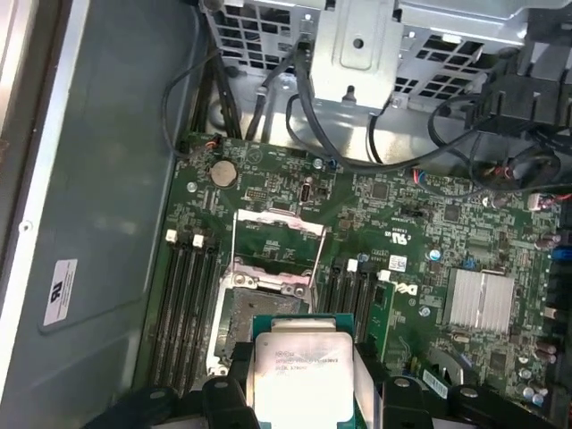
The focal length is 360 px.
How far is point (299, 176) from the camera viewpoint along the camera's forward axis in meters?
0.279

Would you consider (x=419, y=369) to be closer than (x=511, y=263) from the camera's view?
Yes

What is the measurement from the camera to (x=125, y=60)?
180 mm

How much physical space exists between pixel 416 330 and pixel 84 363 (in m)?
0.227

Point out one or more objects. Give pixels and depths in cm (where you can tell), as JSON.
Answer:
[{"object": "cpu cover", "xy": [280, 223]}, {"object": "green motherboard", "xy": [402, 223], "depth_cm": 27.6}]

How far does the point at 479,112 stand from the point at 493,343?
0.173m

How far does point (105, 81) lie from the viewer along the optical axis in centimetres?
16.4

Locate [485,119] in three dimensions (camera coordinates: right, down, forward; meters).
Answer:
(0.123, -0.061, 0.214)

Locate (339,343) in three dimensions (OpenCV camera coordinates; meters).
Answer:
(0.024, 0.055, 0.155)

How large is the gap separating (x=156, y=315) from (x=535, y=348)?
29.0 cm

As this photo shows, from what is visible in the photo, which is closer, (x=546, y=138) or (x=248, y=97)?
(x=546, y=138)

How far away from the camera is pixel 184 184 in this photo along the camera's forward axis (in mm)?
280

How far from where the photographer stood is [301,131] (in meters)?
0.295

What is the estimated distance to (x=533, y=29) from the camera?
200mm

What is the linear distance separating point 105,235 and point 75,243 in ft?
0.090

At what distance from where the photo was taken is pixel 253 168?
0.918ft

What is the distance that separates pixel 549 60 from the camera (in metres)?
0.205
